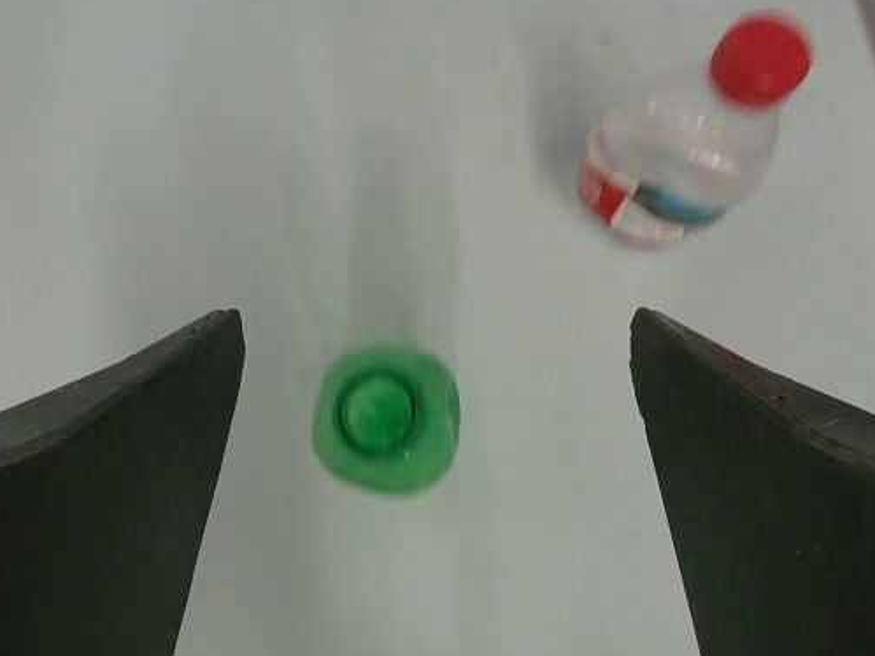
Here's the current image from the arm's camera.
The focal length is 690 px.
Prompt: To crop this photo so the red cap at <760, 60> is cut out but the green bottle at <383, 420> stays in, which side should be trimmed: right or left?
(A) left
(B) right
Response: B

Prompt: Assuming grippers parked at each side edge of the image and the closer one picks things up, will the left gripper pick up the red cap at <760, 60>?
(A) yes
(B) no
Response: B

